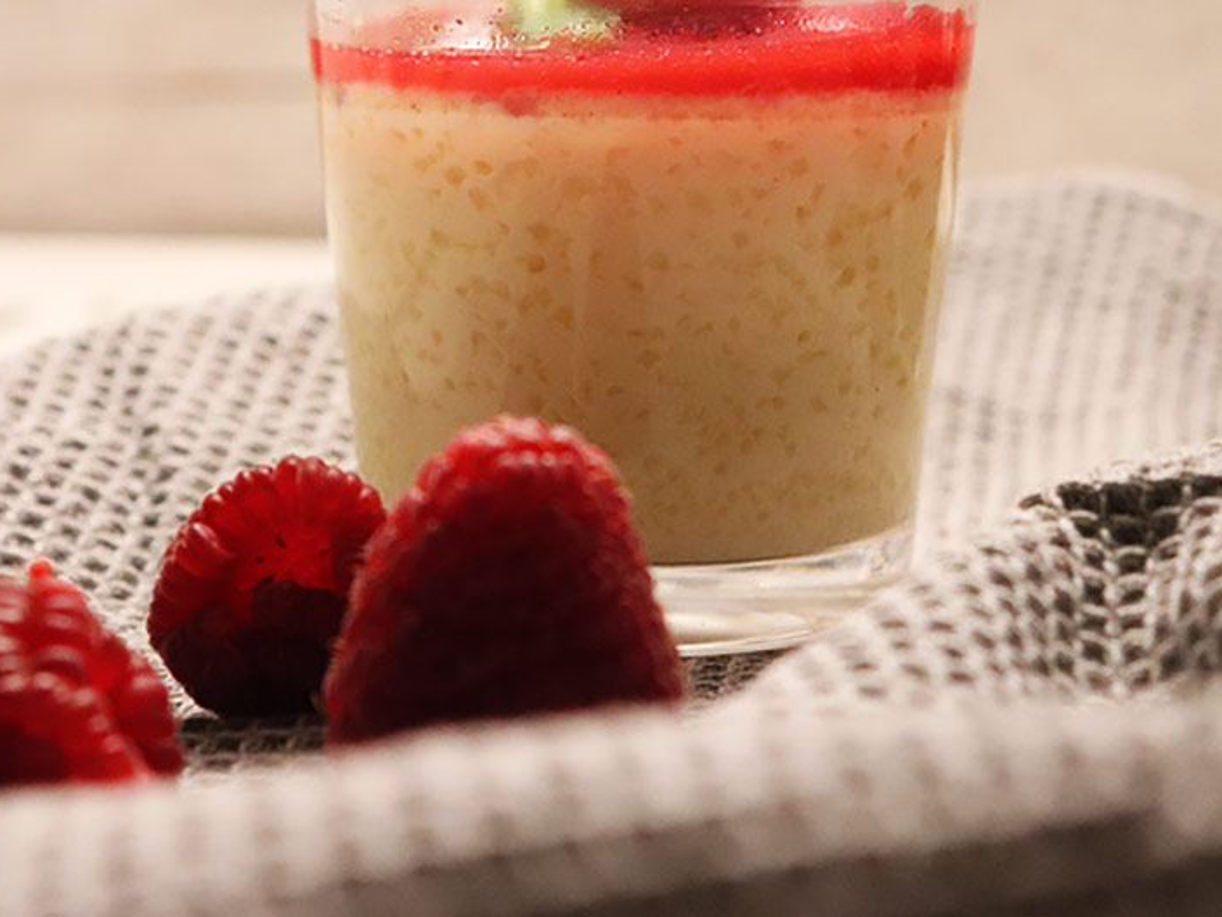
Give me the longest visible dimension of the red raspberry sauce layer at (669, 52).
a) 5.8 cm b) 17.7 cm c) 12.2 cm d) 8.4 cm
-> a
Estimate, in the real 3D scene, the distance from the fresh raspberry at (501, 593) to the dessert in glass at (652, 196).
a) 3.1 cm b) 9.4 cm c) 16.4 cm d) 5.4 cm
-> d
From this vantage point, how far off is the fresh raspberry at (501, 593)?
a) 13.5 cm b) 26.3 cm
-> b
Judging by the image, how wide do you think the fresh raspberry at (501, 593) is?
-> 2.2 cm
